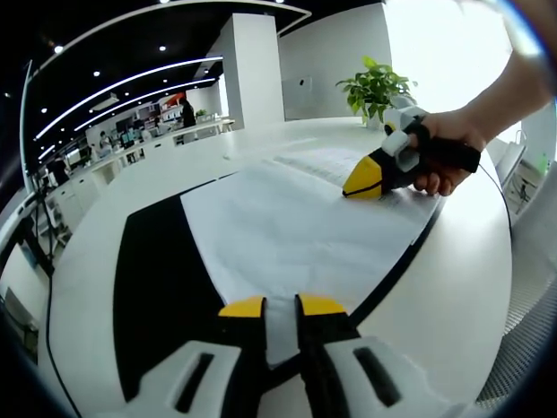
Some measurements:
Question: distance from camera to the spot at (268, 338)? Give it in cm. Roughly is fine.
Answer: The camera is 10 cm from the spot at (268, 338).

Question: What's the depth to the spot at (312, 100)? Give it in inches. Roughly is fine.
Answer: Its depth is about 113 in.

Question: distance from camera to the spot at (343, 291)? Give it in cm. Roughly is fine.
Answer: The spot at (343, 291) sits about 12 cm away.

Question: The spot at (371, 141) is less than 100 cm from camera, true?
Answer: Yep.

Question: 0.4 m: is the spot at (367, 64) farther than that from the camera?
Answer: Yep.

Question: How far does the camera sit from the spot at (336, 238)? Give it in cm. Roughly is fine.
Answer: I'd say 16 cm.

